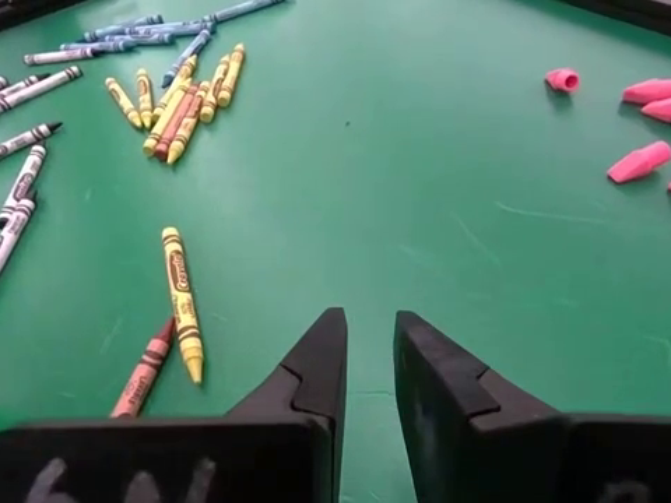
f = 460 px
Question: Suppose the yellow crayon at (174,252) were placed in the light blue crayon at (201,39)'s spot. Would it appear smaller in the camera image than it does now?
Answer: yes

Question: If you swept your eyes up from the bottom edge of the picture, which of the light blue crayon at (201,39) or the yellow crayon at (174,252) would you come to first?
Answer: the yellow crayon

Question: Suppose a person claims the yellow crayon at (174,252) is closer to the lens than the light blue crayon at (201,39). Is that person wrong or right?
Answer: right

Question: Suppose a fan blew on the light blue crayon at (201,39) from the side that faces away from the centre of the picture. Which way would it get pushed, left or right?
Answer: right

